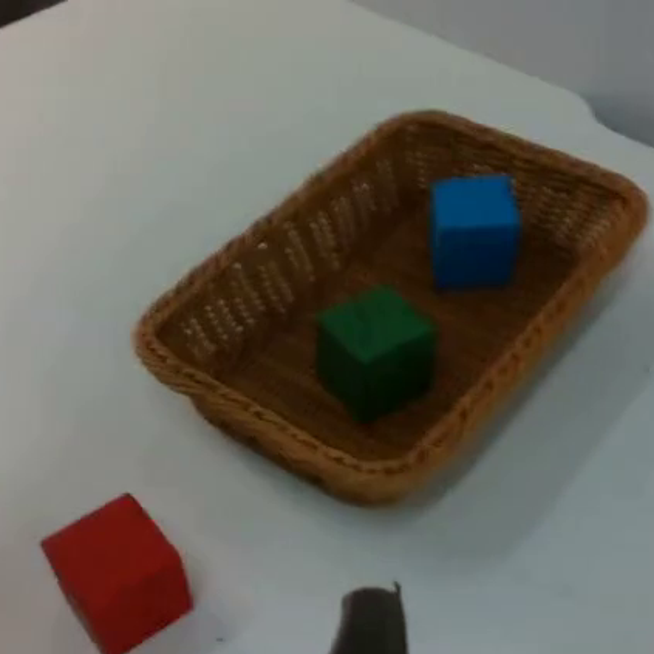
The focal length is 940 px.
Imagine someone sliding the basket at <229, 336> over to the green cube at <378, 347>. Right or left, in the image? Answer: right
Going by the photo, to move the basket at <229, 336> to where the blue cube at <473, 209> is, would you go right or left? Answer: right
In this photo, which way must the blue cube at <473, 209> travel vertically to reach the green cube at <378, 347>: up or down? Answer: down
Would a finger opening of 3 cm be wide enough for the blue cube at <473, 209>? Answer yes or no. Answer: no
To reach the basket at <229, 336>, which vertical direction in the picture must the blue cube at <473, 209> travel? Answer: down
